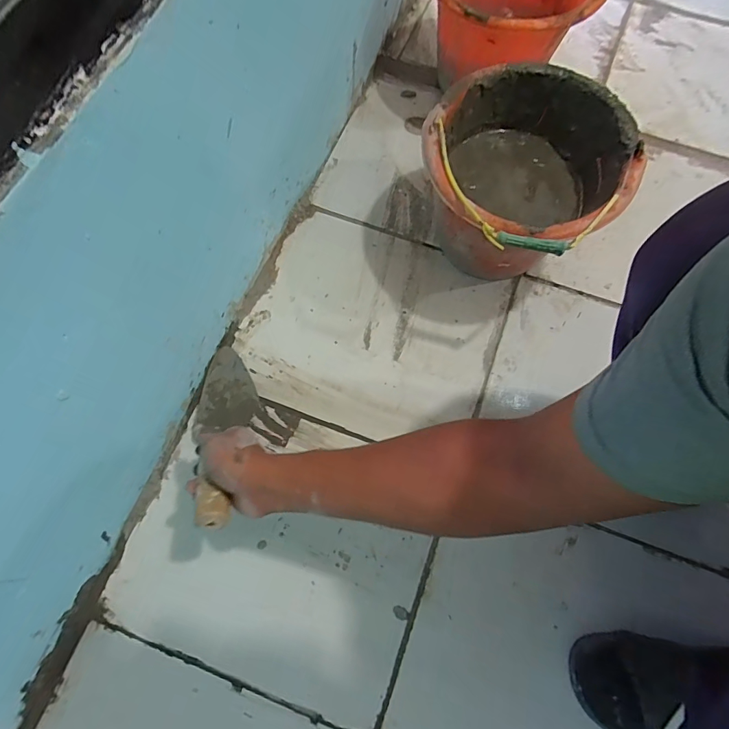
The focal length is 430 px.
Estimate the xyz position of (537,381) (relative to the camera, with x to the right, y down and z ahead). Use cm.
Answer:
(26.3, 2.7, 67.1)

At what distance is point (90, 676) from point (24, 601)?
16.7cm

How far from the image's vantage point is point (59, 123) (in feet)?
0.981

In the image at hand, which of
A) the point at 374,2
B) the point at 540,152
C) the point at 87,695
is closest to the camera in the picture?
the point at 87,695

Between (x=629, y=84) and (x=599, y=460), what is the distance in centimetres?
95.6

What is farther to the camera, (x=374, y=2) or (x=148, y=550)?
(x=374, y=2)

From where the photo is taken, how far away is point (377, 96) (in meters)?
0.876

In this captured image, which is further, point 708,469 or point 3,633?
point 3,633

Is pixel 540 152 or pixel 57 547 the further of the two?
pixel 540 152

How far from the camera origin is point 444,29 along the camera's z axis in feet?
2.479

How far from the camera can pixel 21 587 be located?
0.428 metres

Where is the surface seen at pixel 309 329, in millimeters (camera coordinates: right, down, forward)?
(-89, -56, 694)

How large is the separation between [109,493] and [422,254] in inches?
23.58

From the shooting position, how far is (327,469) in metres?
0.411

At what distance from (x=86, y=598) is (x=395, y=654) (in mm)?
419

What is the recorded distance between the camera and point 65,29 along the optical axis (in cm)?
28.5

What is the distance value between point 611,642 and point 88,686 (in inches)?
26.03

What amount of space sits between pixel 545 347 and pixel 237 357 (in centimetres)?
48.4

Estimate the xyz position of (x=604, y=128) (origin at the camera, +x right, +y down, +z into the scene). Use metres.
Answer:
(0.331, -0.327, 0.624)

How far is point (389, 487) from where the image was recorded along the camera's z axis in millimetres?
388

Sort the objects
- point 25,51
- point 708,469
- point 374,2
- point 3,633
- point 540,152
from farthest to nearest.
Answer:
1. point 374,2
2. point 540,152
3. point 3,633
4. point 25,51
5. point 708,469

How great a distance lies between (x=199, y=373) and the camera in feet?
2.102

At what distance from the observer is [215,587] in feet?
1.848
